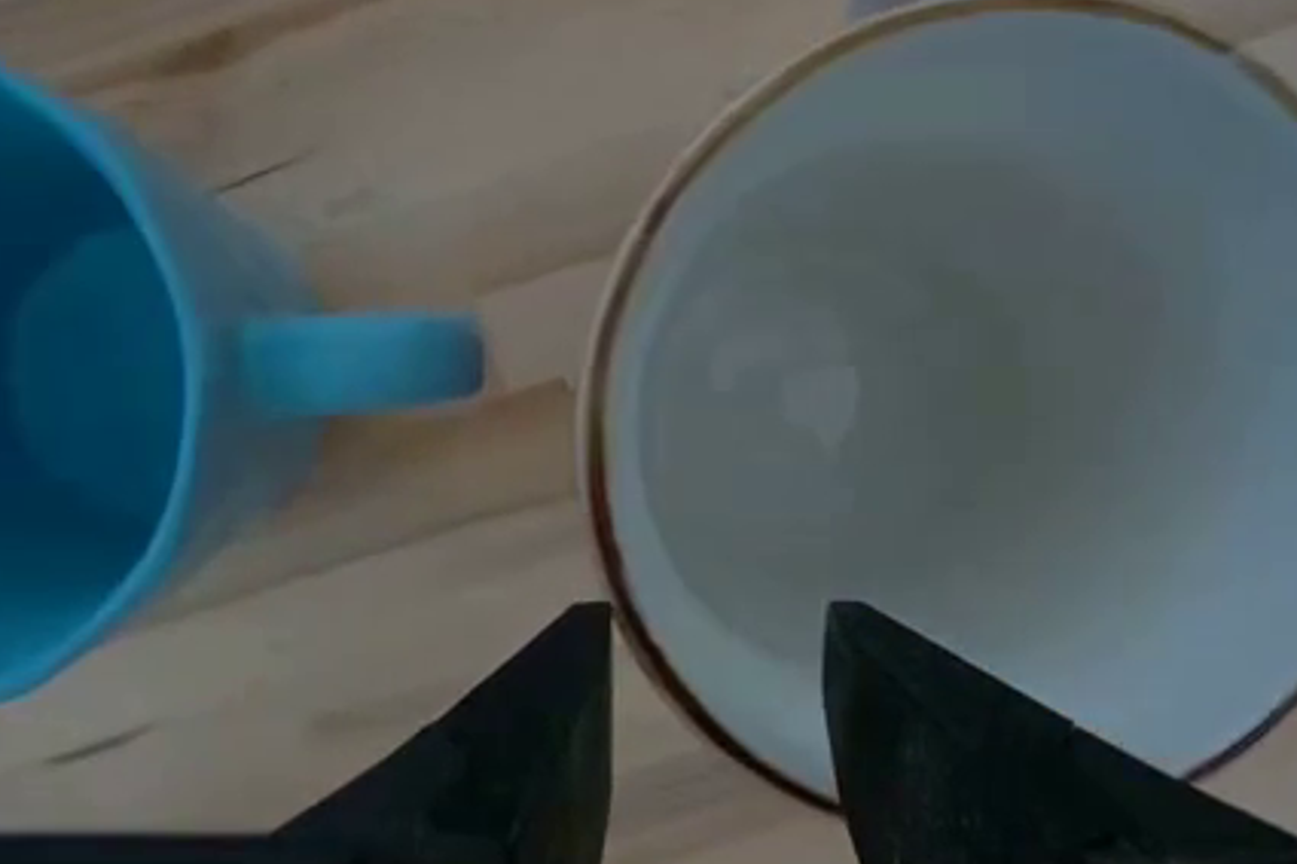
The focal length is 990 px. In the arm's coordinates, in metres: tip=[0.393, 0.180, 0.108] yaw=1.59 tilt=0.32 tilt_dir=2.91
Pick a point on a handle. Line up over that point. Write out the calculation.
Handle: pixel (386, 358)
Spot straight below the gripper: (647, 547)
Gap right in the picture ≈ -0.043 m
Gap up in the picture ≈ 0.036 m
Picture right, in the arm's axes = (cos(yaw), sin(yaw)) = (cos(1.59), sin(1.59)) = (-0.019, 1.000)
Picture up, in the arm's axes = (-sin(yaw), cos(yaw)) = (-1.000, -0.019)
Move = gap right × picture right + gap up × picture up = -0.043 × (-0.019, 1.000) + 0.036 × (-1.000, -0.019) = (-0.035, -0.044) m
Goal = tip + move = (0.393, 0.180) + (-0.035, -0.044) = (0.358, 0.136) m
Distance to move = √((-0.035)² + (-0.044)²) = 0.056 m
Lined up to begin with (within 0.02 m)? 0.056 ≥ 0.02, so no
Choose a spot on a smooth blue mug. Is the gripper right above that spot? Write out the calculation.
Smooth blue mug: pixel (1, 367)
Spot straight below the gripper: (647, 547)
Gap right in the picture ≈ -0.136 m
Gap up in the picture ≈ 0.040 m
Picture right, in the arm's axes = (cos(yaw), sin(yaw)) = (cos(1.59), sin(1.59)) = (-0.019, 1.000)
Picture up, in the arm's axes = (-sin(yaw), cos(yaw)) = (-1.000, -0.019)
Move = gap right × picture right + gap up × picture up = -0.136 × (-0.019, 1.000) + 0.040 × (-1.000, -0.019) = (-0.037, -0.137) m
Goal = tip + move = (0.393, 0.180) + (-0.037, -0.137) = (0.356, 0.043) m
Distance to move = √((-0.037)² + (-0.137)²) = 0.142 m
Lined up (within 0.02 m)? 0.142 ≥ 0.02, so no
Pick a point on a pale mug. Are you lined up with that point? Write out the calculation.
Pale mug: pixel (1005, 389)
Spot straight below the gripper: (647, 547)
Gap right in the picture ≈ 0.059 m
Gap up in the picture ≈ 0.033 m
Picture right, in the arm's axes = (cos(yaw), sin(yaw)) = (cos(1.59), sin(1.59)) = (-0.019, 1.000)
Picture up, in the arm's axes = (-sin(yaw), cos(yaw)) = (-1.000, -0.019)
Move = gap right × picture right + gap up × picture up = 0.059 × (-0.019, 1.000) + 0.033 × (-1.000, -0.019) = (-0.034, 0.058) m
Goal = tip + move = (0.393, 0.180) + (-0.034, 0.058) = (0.359, 0.238) m
Distance to move = √((-0.034)² + 0.058²) = 0.067 m
Lined up (within 0.02 m)? 0.067 ≥ 0.02, so no
